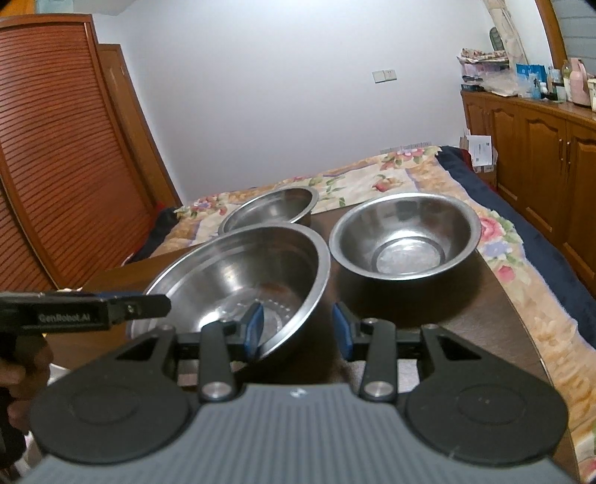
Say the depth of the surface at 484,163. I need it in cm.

143 centimeters.

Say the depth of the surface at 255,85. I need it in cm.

174 centimeters.

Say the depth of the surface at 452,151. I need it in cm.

107 centimeters.

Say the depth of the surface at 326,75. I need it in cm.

166 centimeters.

